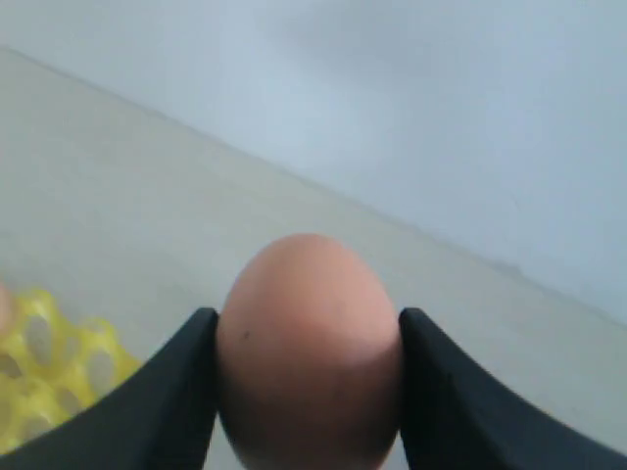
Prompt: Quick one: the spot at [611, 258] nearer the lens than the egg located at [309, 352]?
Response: Nope.

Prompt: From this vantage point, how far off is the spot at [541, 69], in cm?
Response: 31.4 centimetres.

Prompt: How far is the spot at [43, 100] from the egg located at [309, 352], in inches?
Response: 24.1 inches.

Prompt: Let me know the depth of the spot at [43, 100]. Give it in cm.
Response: 58.5 centimetres.

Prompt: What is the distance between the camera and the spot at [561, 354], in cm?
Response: 36.5 centimetres.

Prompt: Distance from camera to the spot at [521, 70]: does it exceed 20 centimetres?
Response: Yep.

